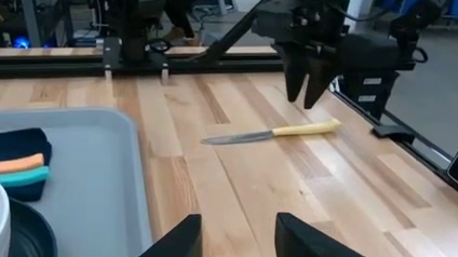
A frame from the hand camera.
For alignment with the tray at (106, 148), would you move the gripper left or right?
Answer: left
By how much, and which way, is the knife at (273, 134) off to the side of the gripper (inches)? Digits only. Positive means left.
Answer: -3.2
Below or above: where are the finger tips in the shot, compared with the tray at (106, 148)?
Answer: below
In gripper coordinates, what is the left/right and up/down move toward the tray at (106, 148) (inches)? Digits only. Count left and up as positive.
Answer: [5.9, -3.0]
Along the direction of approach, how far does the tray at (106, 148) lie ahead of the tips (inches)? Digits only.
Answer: 13.5
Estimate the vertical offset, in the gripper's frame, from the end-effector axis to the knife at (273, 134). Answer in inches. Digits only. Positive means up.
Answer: -2.9
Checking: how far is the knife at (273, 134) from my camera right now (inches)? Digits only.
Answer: 20.3
